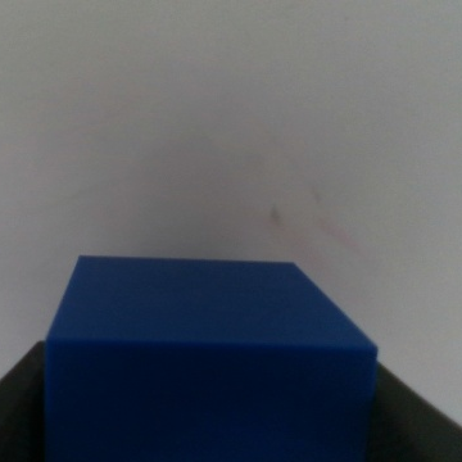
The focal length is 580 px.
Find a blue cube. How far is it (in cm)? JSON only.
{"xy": [212, 359], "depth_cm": 9.9}
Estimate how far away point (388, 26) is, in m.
0.178
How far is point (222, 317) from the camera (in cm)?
11.3
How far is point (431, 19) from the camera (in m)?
0.178
